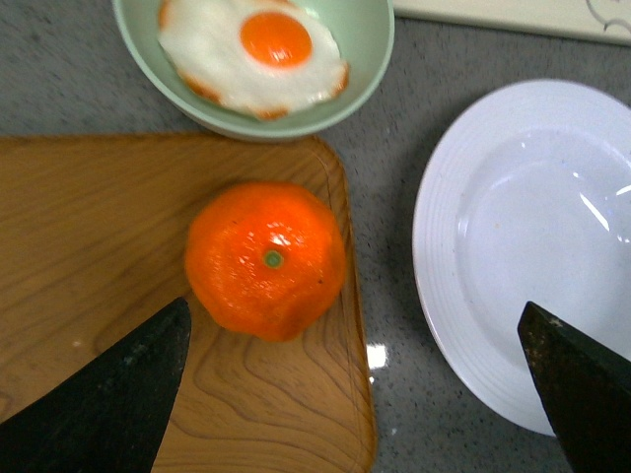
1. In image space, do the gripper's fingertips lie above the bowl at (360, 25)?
no
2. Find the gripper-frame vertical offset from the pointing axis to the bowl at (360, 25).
6.3 cm up
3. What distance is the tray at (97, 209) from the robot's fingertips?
approx. 16.1 cm
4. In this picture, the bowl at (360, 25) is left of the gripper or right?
right
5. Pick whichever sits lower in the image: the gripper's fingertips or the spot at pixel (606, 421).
the spot at pixel (606, 421)
